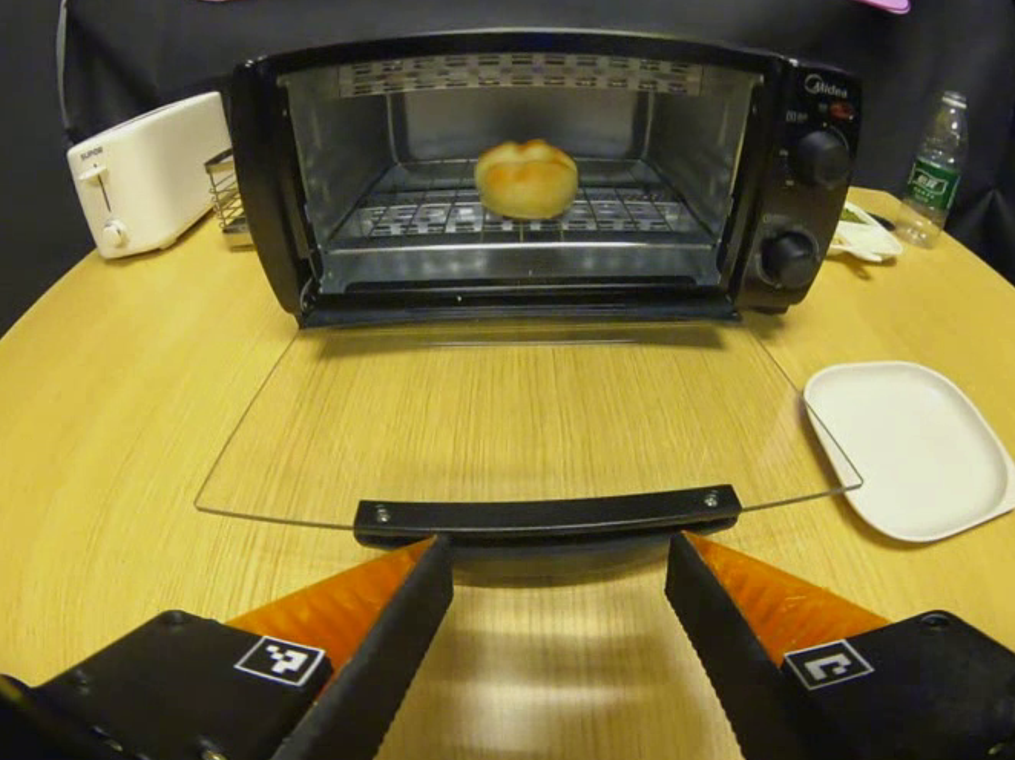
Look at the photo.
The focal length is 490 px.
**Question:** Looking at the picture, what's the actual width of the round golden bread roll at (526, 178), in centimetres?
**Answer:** 6.7 centimetres

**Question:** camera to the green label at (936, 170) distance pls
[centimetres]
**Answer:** 37.4 centimetres

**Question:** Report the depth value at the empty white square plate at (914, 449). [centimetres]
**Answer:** 21.1 centimetres

